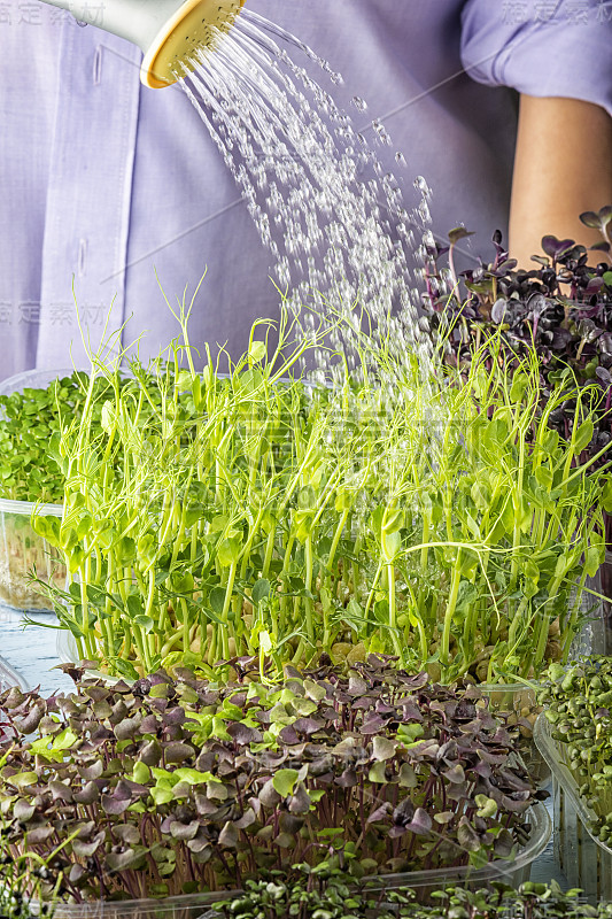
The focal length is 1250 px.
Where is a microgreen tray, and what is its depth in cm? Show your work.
Pixel: (573, 823)
Edges: (541, 715), (598, 901)
Size in the image = sqrt((598 - 541)**2 + (901 - 715)**2) = 195 px
Physical size ~ 6.2 cm
Distance from the camera = focal length * physical size / size in the image = 1250 * 6.2 / 195 = 39.7 cm
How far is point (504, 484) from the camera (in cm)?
46.0
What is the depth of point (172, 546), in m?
0.478
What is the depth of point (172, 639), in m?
0.475
